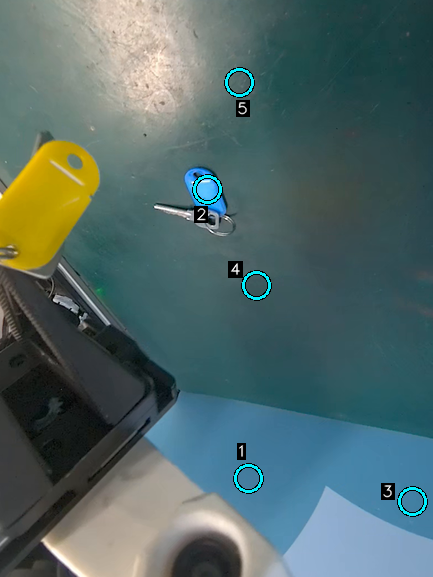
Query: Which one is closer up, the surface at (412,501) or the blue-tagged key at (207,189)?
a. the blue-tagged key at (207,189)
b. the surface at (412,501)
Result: a
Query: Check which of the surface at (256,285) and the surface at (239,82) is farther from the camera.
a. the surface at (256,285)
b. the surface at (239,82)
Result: a
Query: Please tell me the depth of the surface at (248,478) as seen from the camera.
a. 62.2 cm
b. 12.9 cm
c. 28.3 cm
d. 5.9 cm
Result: a
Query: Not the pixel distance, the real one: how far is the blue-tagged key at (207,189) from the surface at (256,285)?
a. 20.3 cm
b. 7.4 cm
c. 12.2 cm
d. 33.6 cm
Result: c
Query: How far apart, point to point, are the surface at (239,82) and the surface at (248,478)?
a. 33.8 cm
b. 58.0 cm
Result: b
